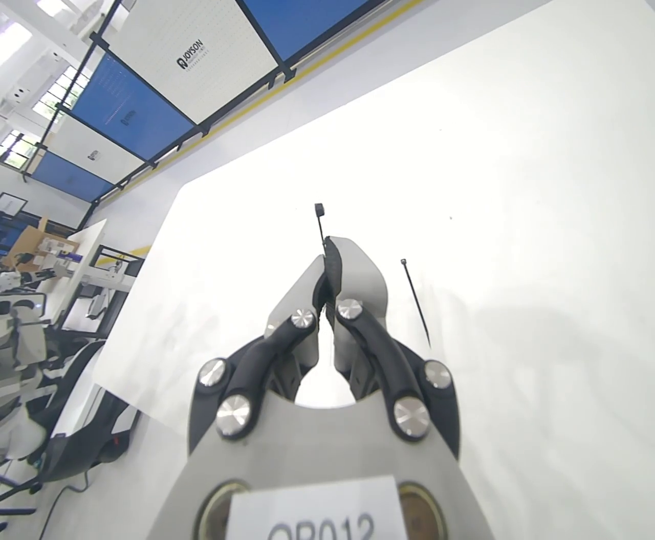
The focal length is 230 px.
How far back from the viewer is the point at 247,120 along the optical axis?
2219 millimetres

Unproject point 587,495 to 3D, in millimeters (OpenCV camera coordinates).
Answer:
(151, 150, 138)

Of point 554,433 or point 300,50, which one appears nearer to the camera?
point 554,433

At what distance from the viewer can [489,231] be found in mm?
228

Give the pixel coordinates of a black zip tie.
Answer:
(319, 223)

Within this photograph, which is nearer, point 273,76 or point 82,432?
point 82,432

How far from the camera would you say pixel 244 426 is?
5.5 cm

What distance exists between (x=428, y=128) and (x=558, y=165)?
0.165 meters

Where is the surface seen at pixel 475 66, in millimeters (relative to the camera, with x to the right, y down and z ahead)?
(188, -264, 323)

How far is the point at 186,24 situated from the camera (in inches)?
69.48

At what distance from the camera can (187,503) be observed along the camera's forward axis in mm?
46

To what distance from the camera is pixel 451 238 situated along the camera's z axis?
245 millimetres

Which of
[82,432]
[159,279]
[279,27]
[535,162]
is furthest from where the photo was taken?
[279,27]

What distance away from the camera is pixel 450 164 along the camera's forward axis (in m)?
0.283

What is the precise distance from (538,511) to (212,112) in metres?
3.151

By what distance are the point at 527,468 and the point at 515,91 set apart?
1.221 ft

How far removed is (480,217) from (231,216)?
471 mm

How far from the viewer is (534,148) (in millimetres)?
238
